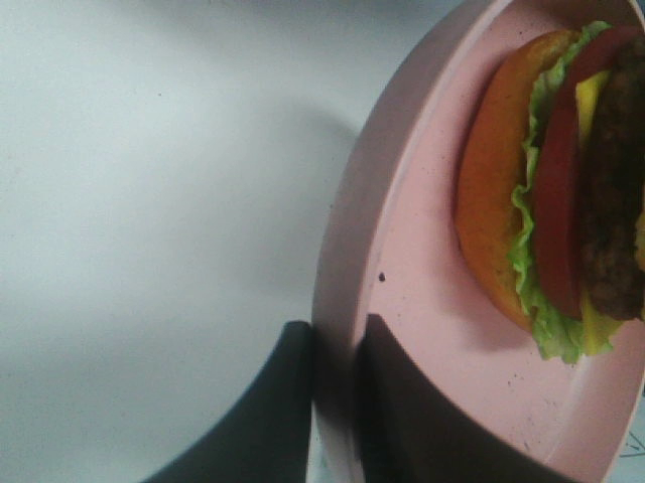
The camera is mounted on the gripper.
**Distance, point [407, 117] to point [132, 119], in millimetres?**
Best guess: 146 millimetres.

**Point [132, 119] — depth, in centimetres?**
It's roughly 20.7 centimetres from the lens.

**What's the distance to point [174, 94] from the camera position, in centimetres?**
Close to 21.8 centimetres.

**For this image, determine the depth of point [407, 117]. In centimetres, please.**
Approximately 9.6 centimetres.

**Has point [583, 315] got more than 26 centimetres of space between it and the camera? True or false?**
false

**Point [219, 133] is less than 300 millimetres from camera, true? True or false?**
true

